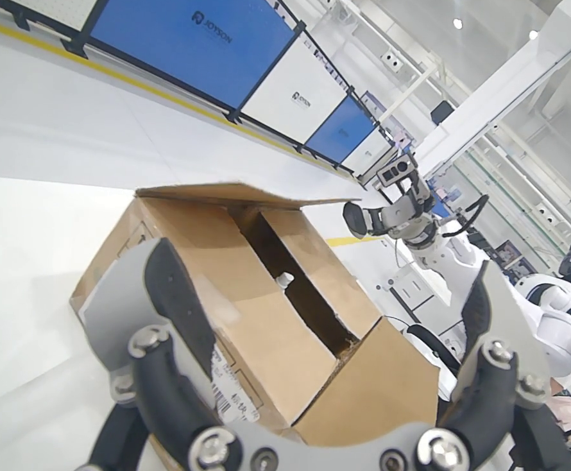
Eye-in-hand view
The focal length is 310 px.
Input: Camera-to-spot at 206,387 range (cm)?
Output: 9 cm
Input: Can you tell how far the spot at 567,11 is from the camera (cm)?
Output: 313 cm
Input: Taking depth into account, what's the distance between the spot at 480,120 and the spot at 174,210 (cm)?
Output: 570 cm
